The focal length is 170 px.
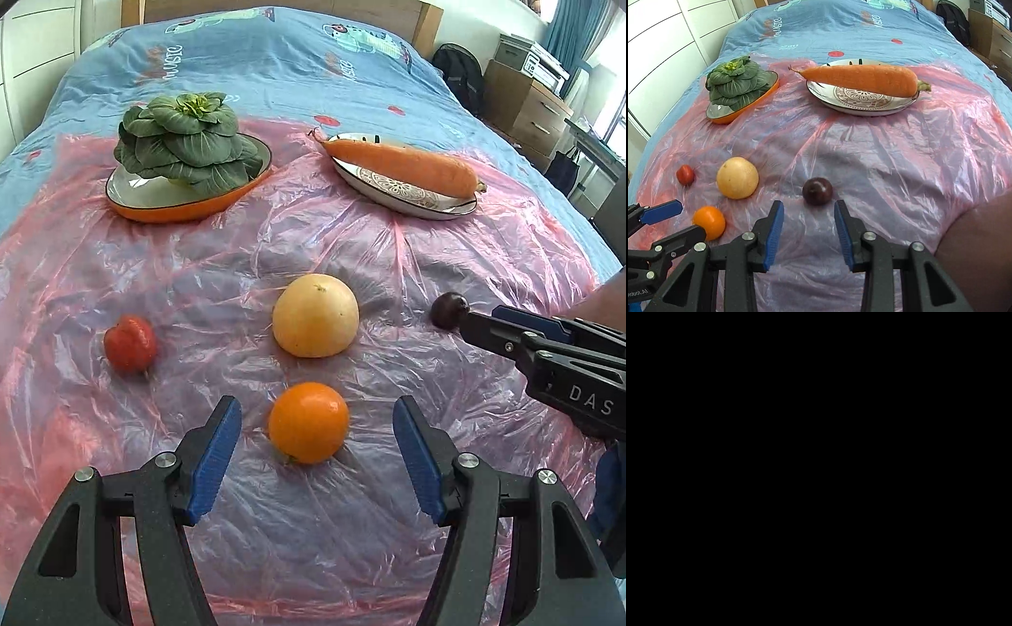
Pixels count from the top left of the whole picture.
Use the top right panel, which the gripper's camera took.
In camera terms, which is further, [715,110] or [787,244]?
[715,110]

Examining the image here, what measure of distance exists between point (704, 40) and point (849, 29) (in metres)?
1.088

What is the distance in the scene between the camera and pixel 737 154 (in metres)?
0.205

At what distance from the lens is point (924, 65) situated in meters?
0.282

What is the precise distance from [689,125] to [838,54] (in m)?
0.402

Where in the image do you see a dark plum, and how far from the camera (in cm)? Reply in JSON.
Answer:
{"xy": [817, 191], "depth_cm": 14.4}

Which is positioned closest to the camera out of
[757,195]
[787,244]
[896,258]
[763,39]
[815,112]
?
[896,258]

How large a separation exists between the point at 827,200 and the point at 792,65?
0.949ft

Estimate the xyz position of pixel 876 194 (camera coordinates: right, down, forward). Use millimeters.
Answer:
(51, 34, 141)

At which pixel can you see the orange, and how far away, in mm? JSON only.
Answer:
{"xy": [709, 222], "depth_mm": 137}

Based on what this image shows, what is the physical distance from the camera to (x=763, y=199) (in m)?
0.164

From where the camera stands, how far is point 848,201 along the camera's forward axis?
0.473ft

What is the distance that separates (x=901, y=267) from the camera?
0.209ft

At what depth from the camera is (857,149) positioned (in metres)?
0.172

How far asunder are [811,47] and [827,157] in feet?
1.347

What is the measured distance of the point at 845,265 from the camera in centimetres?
11.4

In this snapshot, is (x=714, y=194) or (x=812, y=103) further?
(x=812, y=103)

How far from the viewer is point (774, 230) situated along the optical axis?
0.084 m

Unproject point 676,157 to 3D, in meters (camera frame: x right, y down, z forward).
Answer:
(-0.271, 0.000, 0.226)
